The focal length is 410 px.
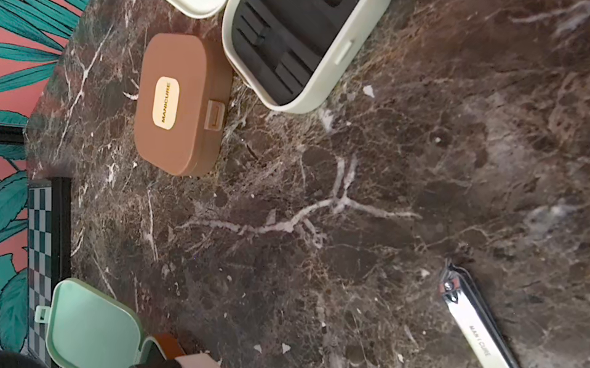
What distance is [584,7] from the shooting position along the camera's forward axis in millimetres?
188

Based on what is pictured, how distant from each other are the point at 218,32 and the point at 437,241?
0.748 feet

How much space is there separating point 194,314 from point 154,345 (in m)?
0.062

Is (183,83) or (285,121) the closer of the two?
(285,121)

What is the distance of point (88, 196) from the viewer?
1.745 feet

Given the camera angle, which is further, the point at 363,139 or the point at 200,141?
the point at 200,141

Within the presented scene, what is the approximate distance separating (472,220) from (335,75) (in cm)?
10.5

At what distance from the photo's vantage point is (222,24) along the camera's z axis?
335mm

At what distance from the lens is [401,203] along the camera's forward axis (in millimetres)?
234

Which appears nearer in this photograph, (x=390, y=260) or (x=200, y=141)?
(x=390, y=260)

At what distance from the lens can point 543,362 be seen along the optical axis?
7.54 inches

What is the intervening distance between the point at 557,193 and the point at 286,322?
0.169 metres

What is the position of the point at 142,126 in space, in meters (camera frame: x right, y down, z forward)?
(-0.145, -0.050, 0.373)

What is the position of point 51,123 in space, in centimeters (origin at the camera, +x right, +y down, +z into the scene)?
(-41.3, -9.6, 64.1)

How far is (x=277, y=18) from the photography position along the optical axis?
0.926 ft

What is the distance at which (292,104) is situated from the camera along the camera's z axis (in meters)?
0.263

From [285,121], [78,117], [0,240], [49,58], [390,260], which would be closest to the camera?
[390,260]

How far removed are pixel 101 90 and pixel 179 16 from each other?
7.63 inches

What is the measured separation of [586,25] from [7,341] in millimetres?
893

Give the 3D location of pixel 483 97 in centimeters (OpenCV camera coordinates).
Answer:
(8.3, -3.6, 21.0)

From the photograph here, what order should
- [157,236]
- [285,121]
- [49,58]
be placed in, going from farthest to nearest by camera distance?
[49,58]
[157,236]
[285,121]

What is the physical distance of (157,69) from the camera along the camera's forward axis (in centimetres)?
35.6

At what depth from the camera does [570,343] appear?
18.6 centimetres
